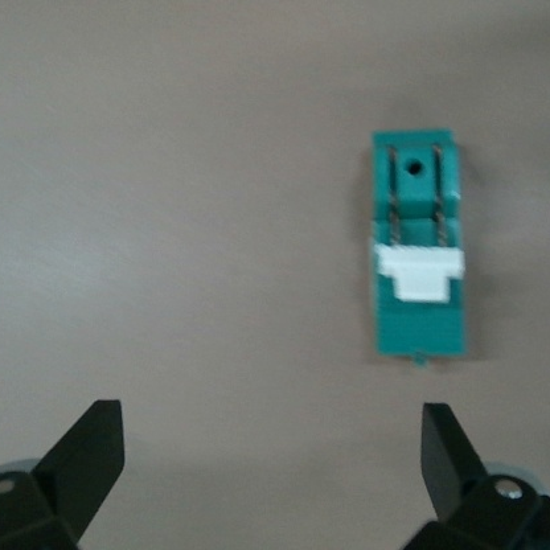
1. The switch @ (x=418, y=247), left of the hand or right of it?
right
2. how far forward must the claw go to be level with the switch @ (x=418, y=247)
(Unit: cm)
8.2
